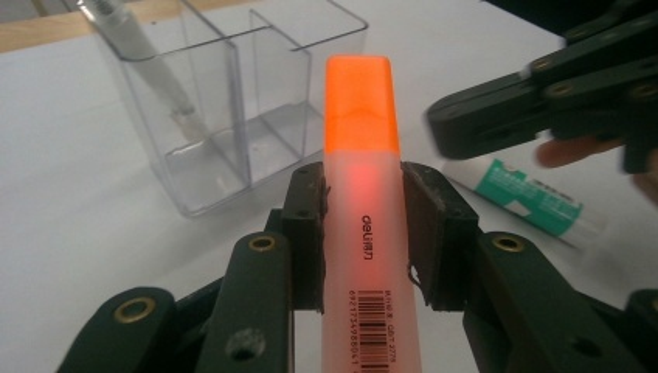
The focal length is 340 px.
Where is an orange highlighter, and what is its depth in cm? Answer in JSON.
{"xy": [360, 131], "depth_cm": 9.3}
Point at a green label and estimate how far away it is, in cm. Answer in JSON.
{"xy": [534, 204], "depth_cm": 20.4}
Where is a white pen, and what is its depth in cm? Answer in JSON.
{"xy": [146, 58], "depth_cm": 12.1}
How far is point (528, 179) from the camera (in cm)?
20.8
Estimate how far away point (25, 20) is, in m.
0.352
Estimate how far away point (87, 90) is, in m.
0.259
